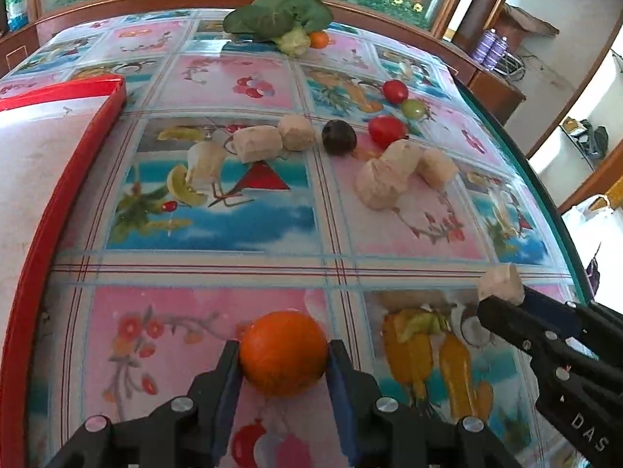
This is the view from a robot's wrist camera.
If the true camera distance of the red tomato at (394, 89) were mistakenly recorded as the distance of the beige chunk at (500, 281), would the recorded value for the beige chunk be too high or too low? too high
Someone ordered these by distance from the lens, farthest first: the red tomato at (394, 89), then the beige chunk. Is that correct or wrong? correct
If the orange at (282, 350) and the dark round fruit at (338, 136) were lined up directly in front of the lens without changing how far each is from it, which would stay fully visible, the orange at (282, 350) or the dark round fruit at (338, 136)? the orange
Would a gripper moving from the orange at (282, 350) to the beige chunk need to go leftward in the frame? no
Which half, top or bottom, does the beige chunk occupy after the frame is given a three-quarter turn anticlockwise? bottom
Swiping on a touchscreen showing this image from the red tomato at (394, 89) straight over to the orange at (282, 350), would the swipe go right or left? left
